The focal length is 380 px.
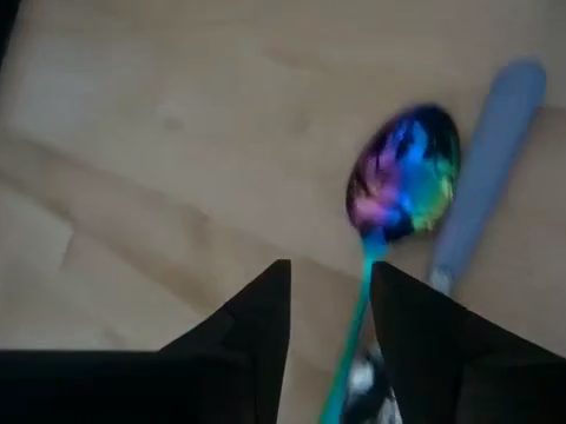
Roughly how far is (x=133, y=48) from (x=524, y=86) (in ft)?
0.785

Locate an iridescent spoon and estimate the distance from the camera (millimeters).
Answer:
(405, 174), 154 millimeters

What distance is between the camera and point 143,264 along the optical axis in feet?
0.776

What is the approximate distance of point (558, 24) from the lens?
14.6cm

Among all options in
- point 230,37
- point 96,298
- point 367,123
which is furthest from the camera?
point 96,298

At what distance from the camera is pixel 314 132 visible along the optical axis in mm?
192

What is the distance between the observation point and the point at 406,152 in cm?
15.7

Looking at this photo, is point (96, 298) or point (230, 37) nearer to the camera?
point (230, 37)

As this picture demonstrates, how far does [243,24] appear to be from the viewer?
0.222 m

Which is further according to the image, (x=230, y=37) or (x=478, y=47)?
(x=230, y=37)

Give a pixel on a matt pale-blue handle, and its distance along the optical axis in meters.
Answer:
(487, 165), 0.140 meters

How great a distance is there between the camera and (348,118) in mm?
184

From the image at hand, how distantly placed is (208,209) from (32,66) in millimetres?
227

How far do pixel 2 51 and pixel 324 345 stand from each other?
37.5 centimetres

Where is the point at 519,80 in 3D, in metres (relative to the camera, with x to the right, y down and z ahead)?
(0.088, -0.049, 0.137)

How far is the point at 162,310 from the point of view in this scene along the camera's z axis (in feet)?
0.738

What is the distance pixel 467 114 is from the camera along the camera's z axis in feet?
0.519

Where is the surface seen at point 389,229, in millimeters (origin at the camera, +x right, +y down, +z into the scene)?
(43, 7, 152)

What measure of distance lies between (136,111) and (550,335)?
256mm
